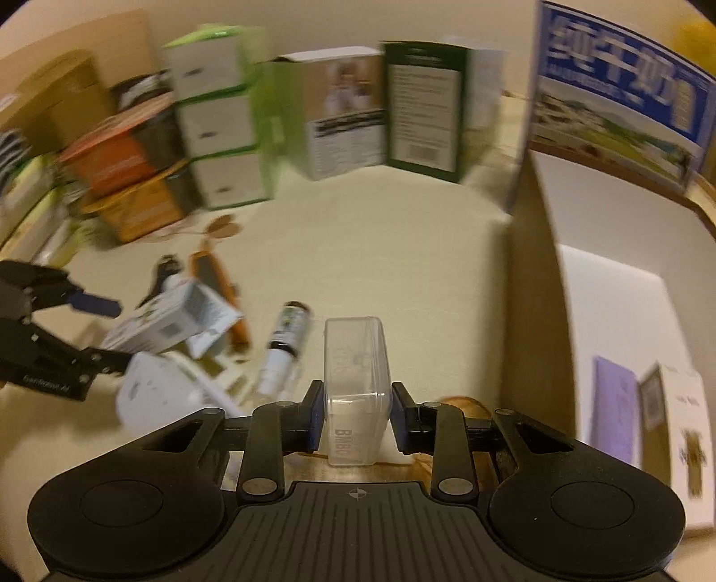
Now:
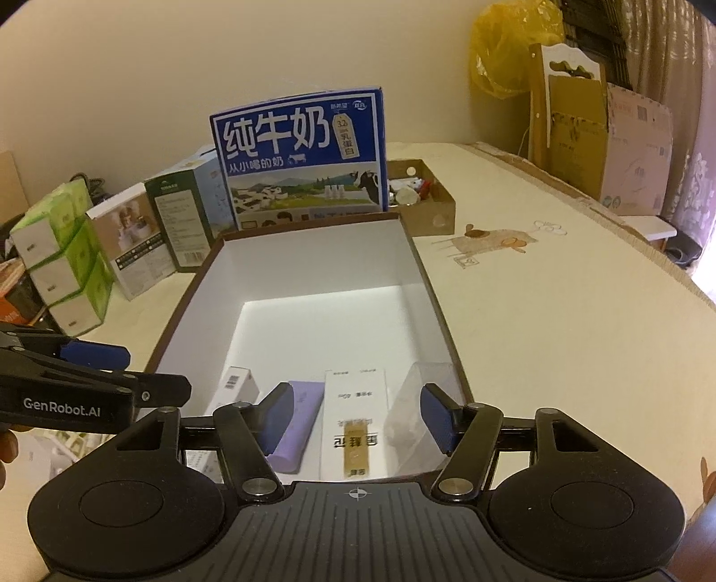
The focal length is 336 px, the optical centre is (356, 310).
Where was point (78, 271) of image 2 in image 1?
[258, 120]
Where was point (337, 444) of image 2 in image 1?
[682, 458]
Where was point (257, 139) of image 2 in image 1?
[595, 54]
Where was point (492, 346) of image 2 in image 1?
out of view
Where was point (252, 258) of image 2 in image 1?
[548, 184]
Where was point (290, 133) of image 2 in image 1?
[632, 68]
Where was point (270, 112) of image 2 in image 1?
[619, 36]
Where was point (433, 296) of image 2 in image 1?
out of view
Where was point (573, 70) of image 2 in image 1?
out of view
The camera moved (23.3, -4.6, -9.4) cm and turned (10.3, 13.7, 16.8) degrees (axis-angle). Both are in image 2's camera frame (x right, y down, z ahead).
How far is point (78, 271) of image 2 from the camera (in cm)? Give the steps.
In image 1: (258, 120)
Lens distortion: too large to triangulate
Depth by eye ≈ 44.0 cm
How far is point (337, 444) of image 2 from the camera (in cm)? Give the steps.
In image 1: (682, 458)
Lens distortion: too large to triangulate
Depth by eye ≈ 26.2 cm
